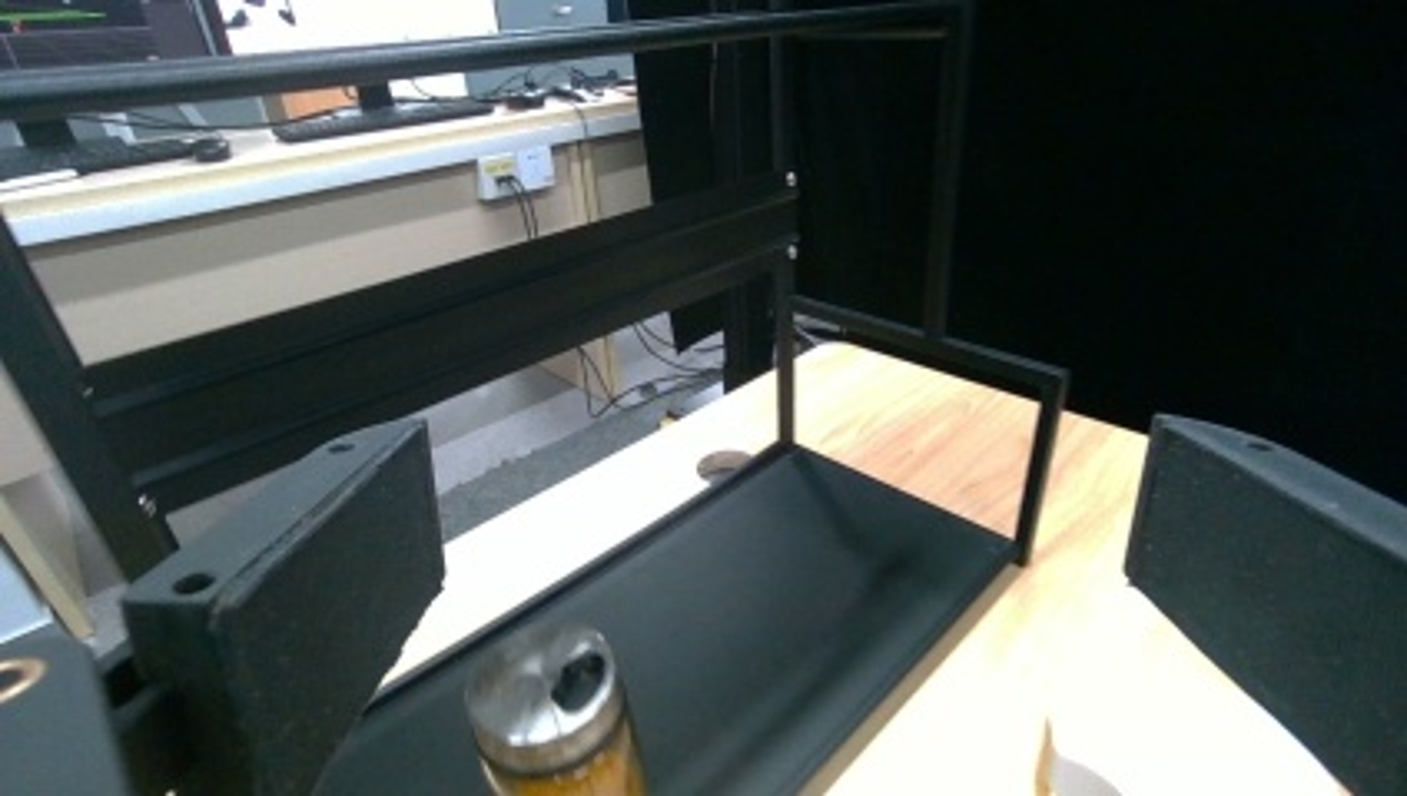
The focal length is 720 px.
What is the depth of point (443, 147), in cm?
153.4
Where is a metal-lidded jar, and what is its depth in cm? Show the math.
Position in the image: (549, 714)
Opposite edges: (477, 735), (626, 701)
Size in the image = √((626 - 477)² + (735 - 701)²) = 153 px
Real size ≈ 5.1 cm
Distance from the camera = focal length · real size / size in the image = 720 · 5.1 / 153 = 24.0 cm
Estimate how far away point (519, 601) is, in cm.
46.5
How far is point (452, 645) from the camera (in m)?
0.419
